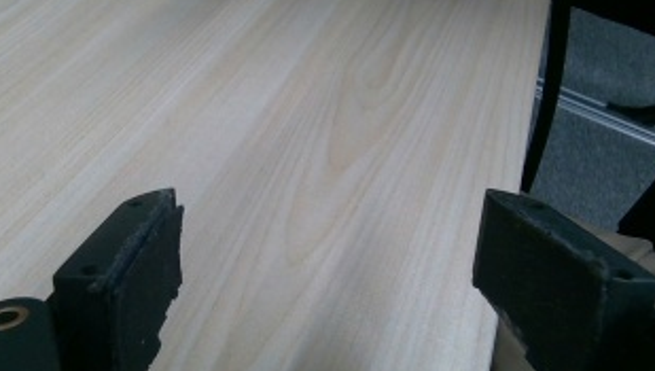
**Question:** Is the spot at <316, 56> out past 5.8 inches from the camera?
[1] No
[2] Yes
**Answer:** [2] Yes

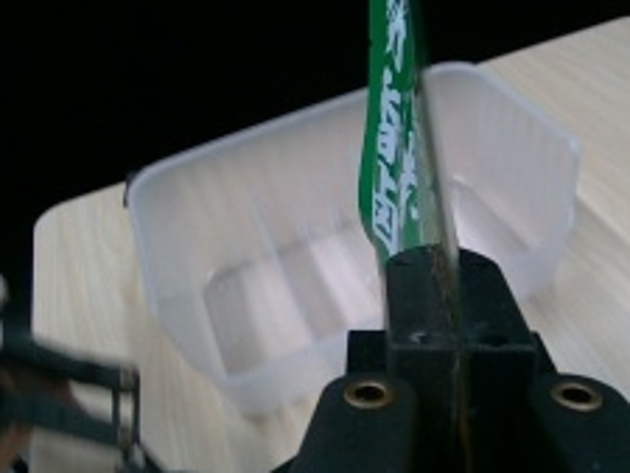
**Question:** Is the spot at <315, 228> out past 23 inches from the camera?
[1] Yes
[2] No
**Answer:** [2] No

